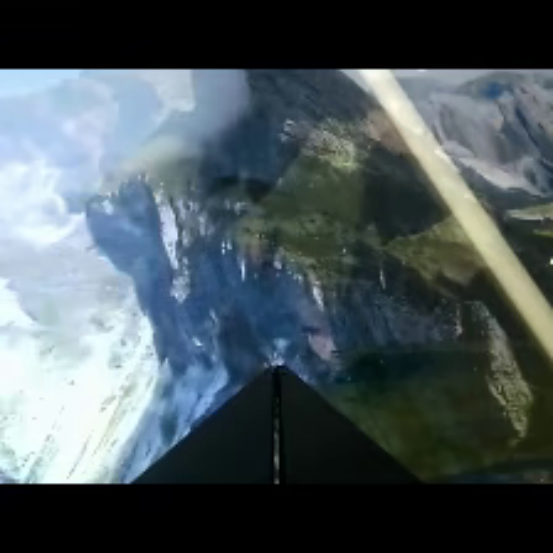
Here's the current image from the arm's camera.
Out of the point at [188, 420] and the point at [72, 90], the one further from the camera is the point at [72, 90].
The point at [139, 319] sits 50.5 centimeters from the camera.
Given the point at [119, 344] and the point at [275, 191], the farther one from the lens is the point at [275, 191].
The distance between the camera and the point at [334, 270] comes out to 55.7 centimeters.
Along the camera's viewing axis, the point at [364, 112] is 64.8 centimeters out.
